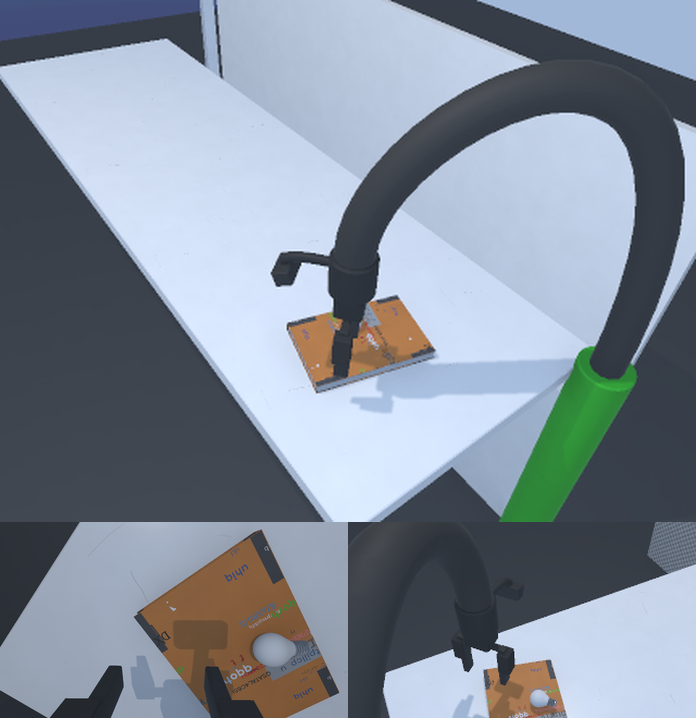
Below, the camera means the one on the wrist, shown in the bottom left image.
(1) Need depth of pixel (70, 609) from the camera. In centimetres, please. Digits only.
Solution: 18.9
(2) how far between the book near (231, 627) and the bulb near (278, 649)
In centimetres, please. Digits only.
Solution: 4.4
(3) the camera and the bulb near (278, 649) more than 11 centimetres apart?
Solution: Yes.
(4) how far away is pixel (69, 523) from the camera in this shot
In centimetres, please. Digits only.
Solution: 101.3
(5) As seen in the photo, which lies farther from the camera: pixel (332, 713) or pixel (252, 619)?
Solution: pixel (332, 713)
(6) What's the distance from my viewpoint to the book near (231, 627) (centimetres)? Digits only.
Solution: 17.7
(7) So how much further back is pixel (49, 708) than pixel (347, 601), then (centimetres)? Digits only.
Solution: 4.4
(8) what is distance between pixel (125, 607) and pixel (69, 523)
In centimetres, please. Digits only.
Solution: 112.2
